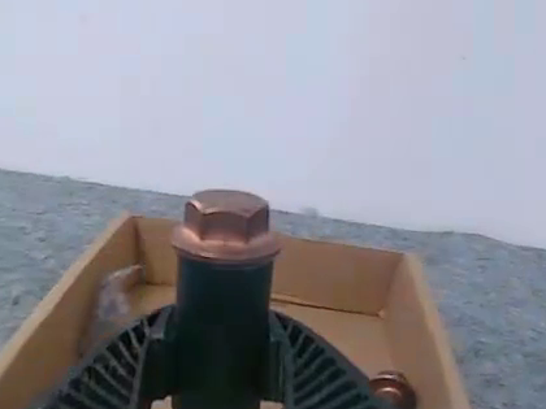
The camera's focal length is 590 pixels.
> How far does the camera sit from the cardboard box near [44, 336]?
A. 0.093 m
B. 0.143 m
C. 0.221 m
C
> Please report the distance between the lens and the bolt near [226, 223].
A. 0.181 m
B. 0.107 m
B
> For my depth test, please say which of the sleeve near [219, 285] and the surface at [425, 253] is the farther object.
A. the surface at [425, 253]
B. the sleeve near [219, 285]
A
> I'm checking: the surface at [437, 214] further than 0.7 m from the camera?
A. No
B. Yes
A
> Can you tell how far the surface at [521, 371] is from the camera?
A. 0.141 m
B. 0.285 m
B
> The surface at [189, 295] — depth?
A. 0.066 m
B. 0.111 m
B
